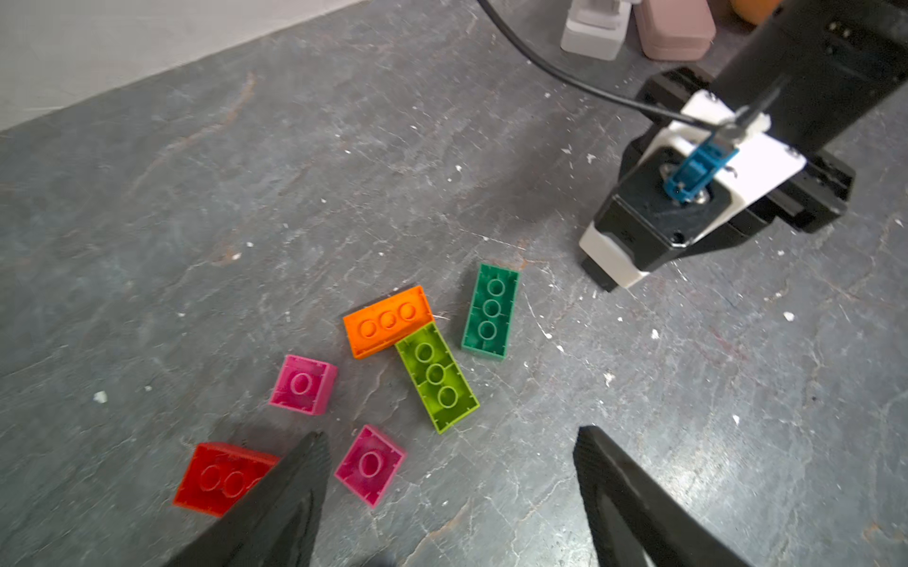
Would you say the orange brick seen at (398, 315) or the long lime brick seen at (449, 400) is closer to the gripper's fingertips? Answer: The long lime brick
Which direction, right or left, takes the gripper farther from the pink square seen at (307, 376)? Answer: Right
